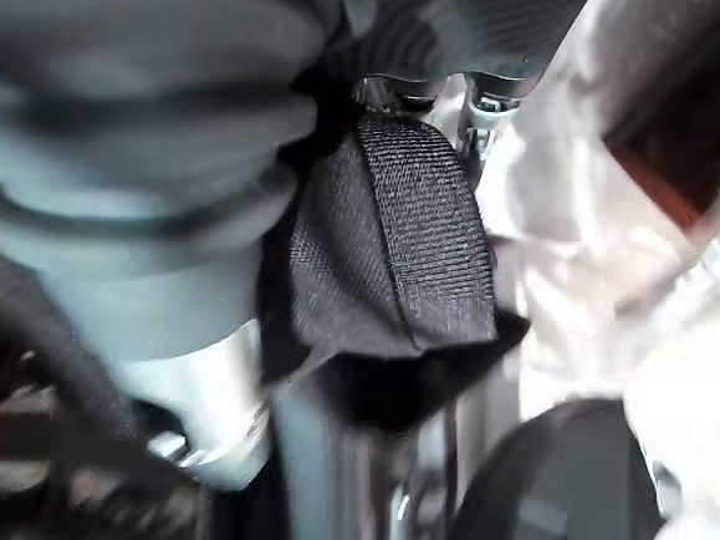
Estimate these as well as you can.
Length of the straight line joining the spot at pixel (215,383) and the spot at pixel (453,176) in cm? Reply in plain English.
The 3D distance between the spot at pixel (215,383) and the spot at pixel (453,176) comes to 6.8 cm.
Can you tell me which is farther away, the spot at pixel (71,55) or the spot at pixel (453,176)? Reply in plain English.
Measured from the camera, the farther of the spot at pixel (71,55) and the spot at pixel (453,176) is the spot at pixel (453,176).
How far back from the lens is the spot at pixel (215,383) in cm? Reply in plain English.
The camera depth at the spot at pixel (215,383) is 8.5 cm.
